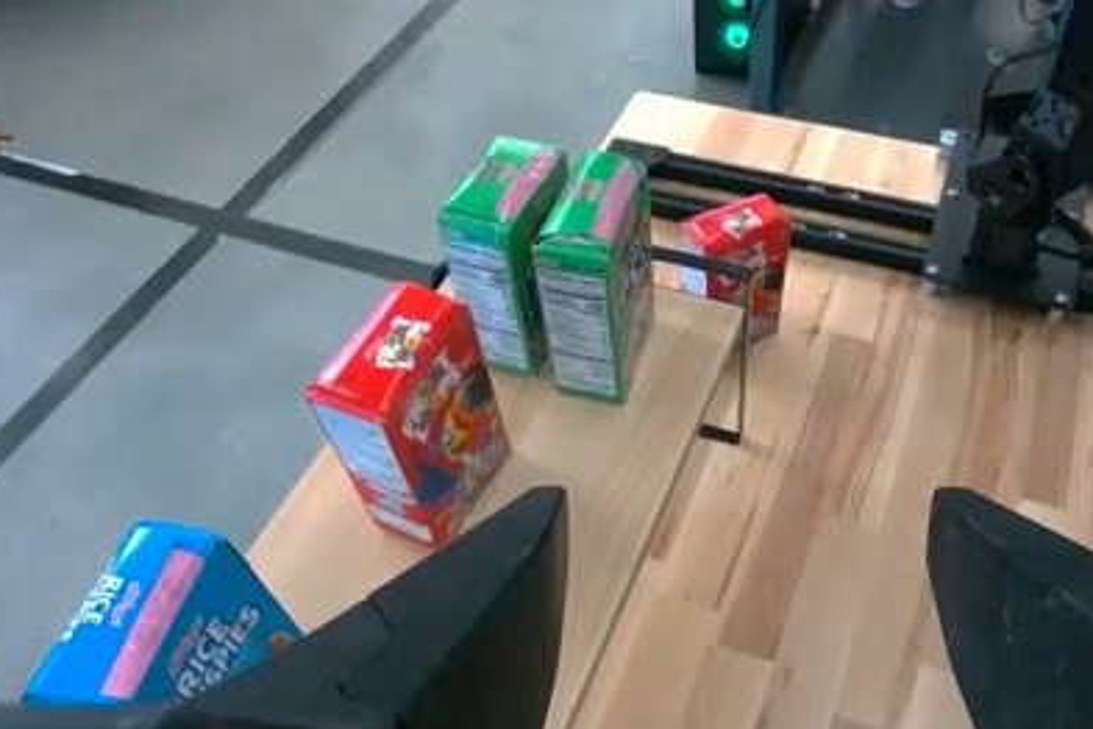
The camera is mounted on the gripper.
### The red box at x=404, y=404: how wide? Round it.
8 cm

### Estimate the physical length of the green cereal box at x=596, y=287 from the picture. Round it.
14 cm

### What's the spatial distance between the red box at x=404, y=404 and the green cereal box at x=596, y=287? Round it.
11 cm

